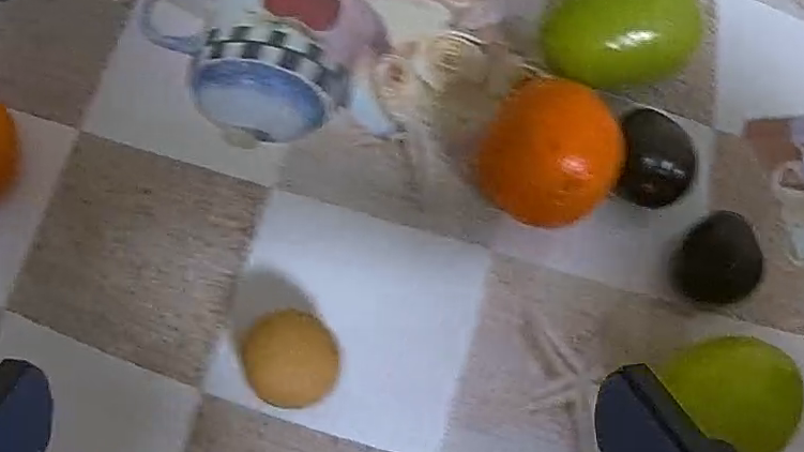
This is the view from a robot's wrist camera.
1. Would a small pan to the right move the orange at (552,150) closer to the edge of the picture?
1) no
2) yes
1) no
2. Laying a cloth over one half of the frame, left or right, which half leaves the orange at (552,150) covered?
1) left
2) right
2) right
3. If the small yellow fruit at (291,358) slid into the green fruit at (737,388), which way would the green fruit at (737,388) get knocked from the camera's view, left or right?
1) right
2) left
1) right
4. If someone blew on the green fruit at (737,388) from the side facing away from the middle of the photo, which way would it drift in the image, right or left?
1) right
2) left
2) left
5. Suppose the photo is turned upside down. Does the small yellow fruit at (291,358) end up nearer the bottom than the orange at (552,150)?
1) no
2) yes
1) no
